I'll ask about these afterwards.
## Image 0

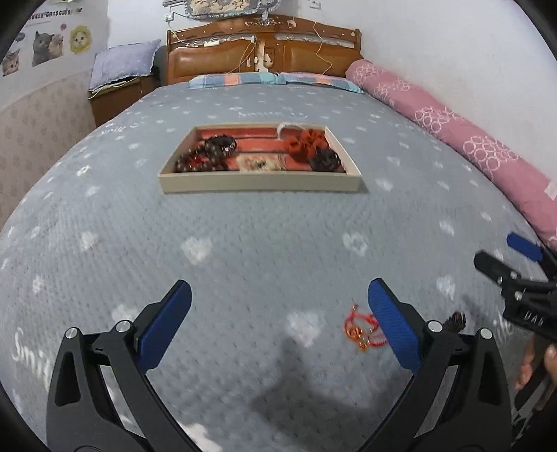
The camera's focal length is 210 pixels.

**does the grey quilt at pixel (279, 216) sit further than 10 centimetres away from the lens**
yes

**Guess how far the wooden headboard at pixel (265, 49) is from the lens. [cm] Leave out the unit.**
138.8

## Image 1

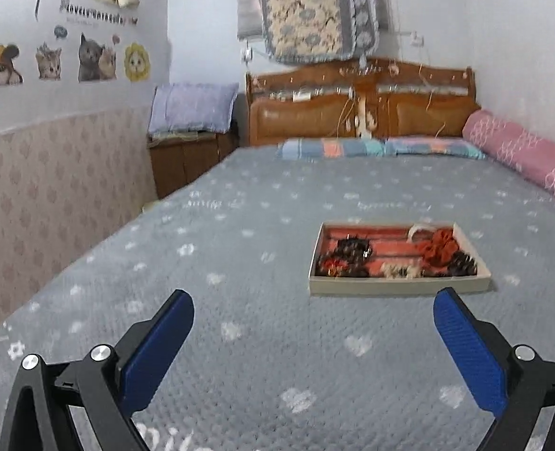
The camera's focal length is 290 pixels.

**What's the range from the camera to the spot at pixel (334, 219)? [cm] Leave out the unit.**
79.8

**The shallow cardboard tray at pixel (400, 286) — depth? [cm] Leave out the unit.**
45.1

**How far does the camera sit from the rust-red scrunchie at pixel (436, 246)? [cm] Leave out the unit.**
51.6

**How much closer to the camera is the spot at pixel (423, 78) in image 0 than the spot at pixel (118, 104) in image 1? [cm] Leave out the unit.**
71.6

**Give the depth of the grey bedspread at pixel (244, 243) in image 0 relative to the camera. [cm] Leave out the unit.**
25.5

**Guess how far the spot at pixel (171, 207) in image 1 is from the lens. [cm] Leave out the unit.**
99.4

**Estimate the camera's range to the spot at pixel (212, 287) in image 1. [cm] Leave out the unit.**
52.9

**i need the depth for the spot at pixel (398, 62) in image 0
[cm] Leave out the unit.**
107.4

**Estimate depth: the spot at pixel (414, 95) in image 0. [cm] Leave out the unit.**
91.5

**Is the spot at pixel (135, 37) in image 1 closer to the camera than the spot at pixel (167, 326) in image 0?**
no

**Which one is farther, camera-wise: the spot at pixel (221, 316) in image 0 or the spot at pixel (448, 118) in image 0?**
spot at pixel (448, 118) in image 0

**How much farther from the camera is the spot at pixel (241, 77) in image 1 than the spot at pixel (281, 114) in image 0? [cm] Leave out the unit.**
142.5

